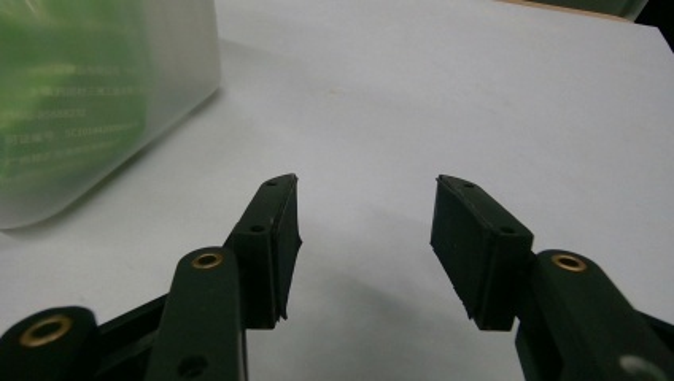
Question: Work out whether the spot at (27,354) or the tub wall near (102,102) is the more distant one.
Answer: The tub wall near (102,102).

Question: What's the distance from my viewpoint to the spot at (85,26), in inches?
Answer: Roughly 4.4in.

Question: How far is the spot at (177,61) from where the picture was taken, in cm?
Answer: Roughly 15.7cm.

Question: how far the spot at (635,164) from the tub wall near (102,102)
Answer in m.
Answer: Roughly 0.246m.

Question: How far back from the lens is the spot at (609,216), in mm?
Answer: Roughly 152mm.

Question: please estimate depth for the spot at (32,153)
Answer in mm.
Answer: Roughly 112mm.

